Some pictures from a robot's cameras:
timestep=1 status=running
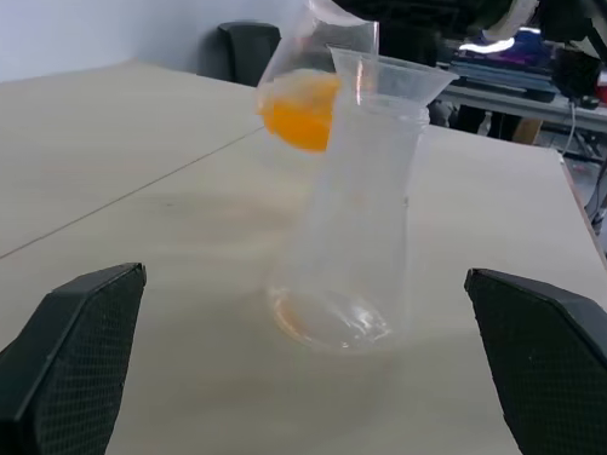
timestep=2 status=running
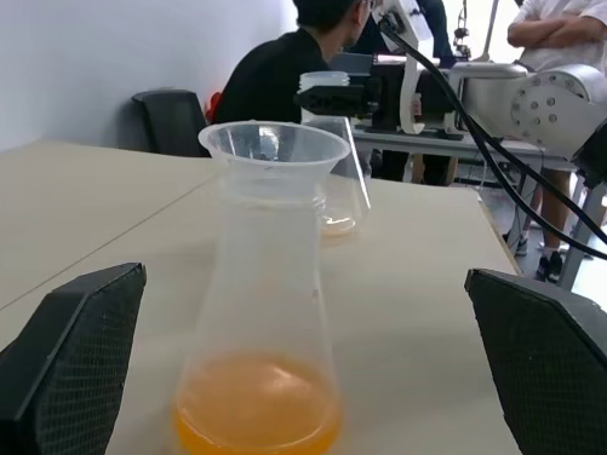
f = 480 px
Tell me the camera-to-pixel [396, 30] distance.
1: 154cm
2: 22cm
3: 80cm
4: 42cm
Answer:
4
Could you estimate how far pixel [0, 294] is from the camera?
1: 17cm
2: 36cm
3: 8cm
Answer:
2
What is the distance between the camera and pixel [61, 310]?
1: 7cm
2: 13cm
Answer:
1
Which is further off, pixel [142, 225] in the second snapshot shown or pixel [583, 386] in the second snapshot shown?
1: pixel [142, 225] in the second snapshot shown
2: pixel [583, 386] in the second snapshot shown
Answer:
1
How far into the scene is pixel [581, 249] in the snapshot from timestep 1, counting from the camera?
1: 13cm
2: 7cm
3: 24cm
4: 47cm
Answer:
4
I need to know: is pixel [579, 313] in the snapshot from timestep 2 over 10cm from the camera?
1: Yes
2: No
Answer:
2
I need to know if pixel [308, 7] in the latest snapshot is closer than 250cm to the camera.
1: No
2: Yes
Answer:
2
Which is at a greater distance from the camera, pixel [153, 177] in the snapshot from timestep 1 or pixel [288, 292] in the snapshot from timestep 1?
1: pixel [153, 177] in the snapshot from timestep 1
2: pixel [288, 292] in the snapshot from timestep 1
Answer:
1
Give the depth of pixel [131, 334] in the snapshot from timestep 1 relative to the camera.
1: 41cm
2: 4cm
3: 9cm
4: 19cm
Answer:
3
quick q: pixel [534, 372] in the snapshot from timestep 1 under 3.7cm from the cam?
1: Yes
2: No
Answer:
2
